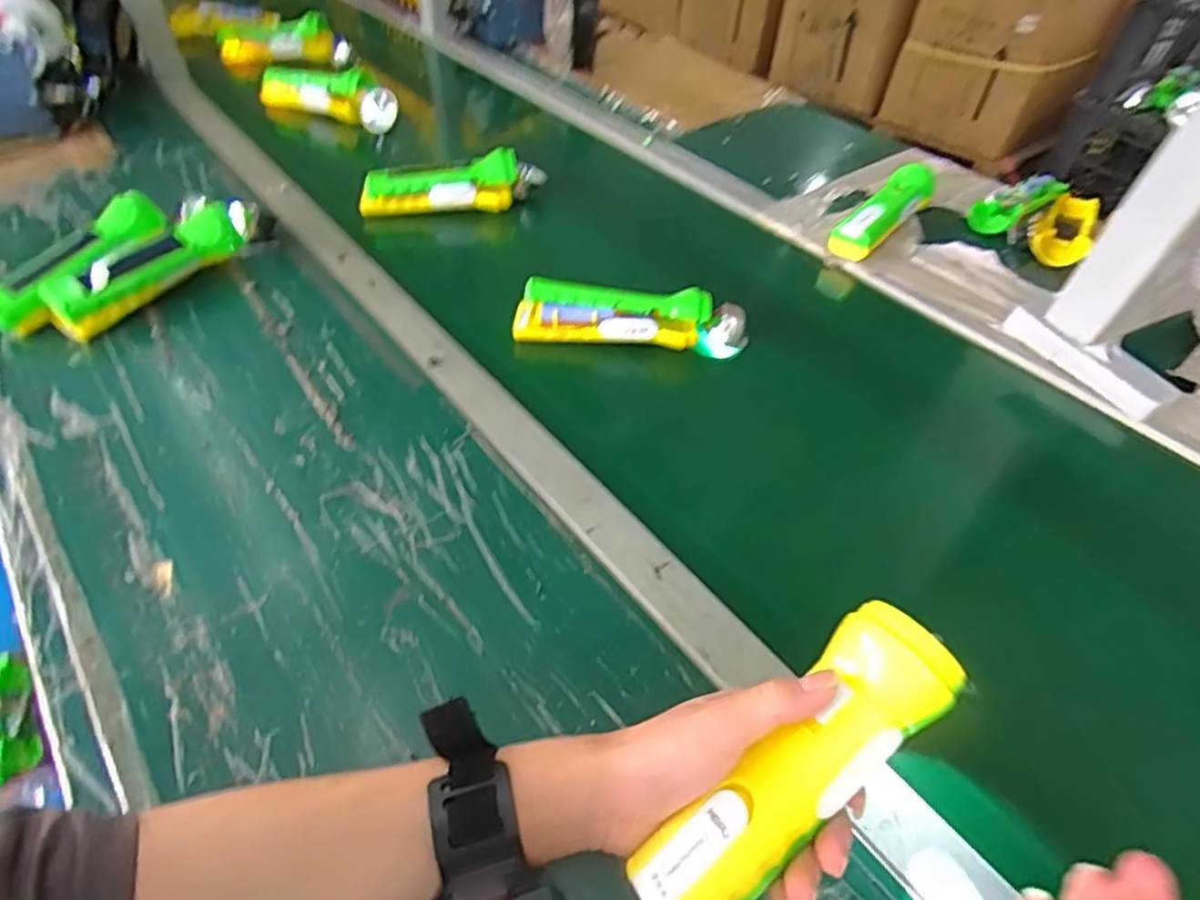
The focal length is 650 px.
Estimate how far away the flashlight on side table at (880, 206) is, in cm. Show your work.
Edges: (833, 255), (931, 167)
True size: about 14.9 cm
Apparent size = sqrt((931 - 833)^2 + (255 - 167)^2) = 132 px
Depth = focal length * true size / apparent size = 650 * 14.9 / 132 = 73.4 cm
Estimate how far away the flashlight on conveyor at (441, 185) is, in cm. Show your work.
Edges: (358, 208), (546, 173)
True size: about 21.2 cm
Apparent size = sqrt((546 - 358)^2 + (208 - 173)^2) = 191 px
Depth = focal length * true size / apparent size = 650 * 21.2 / 191 = 72.1 cm
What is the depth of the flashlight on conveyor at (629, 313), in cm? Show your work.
Edges: (517, 307), (745, 326)
True size: about 20.6 cm
Apparent size = sqrt((745 - 517)^2 + (326 - 307)^2) = 229 px
Depth = focal length * true size / apparent size = 650 * 20.6 / 229 = 58.5 cm
